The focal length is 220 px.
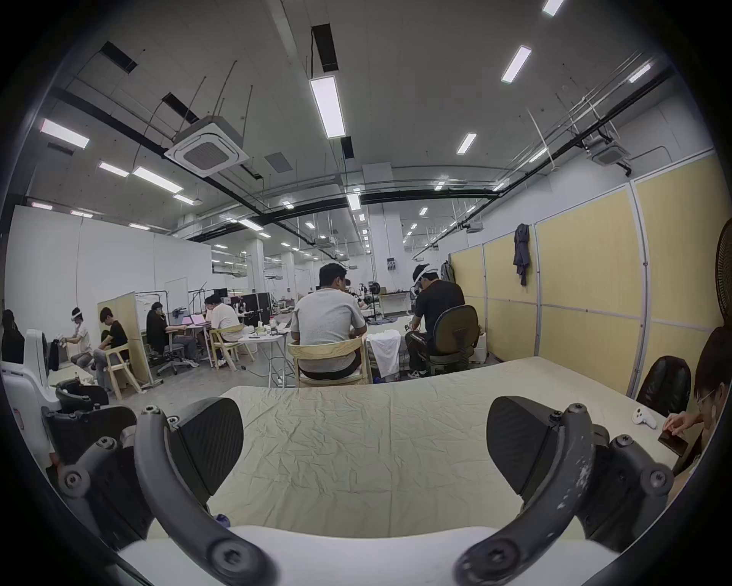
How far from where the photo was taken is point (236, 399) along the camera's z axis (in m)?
0.997

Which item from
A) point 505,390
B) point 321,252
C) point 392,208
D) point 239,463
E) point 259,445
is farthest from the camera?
point 321,252

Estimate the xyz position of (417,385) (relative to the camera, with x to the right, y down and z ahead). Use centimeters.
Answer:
(27.6, 49.2, 107.8)

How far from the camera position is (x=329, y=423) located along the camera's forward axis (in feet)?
2.632

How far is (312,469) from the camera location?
53.0cm

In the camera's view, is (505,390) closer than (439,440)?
No

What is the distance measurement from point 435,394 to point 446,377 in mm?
201

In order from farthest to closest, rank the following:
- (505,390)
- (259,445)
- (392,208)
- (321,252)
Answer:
1. (321,252)
2. (392,208)
3. (505,390)
4. (259,445)

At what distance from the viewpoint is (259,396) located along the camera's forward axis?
3.423ft

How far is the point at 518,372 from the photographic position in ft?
3.205

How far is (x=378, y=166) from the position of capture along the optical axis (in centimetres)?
530.5

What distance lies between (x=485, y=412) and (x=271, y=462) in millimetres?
824

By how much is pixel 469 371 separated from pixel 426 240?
7.823 meters

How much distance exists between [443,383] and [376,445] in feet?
1.836

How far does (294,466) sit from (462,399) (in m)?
0.753

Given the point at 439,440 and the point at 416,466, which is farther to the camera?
the point at 439,440

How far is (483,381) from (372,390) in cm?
59.9

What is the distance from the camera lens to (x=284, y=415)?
86.0 cm

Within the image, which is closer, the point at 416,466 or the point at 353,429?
the point at 416,466

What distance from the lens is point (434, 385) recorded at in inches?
41.08

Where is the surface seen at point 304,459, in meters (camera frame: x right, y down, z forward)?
(-0.209, 0.558, 0.574)

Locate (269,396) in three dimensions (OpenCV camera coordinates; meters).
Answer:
(-0.537, 0.575, 1.047)

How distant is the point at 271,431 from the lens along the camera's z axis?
2.400 feet
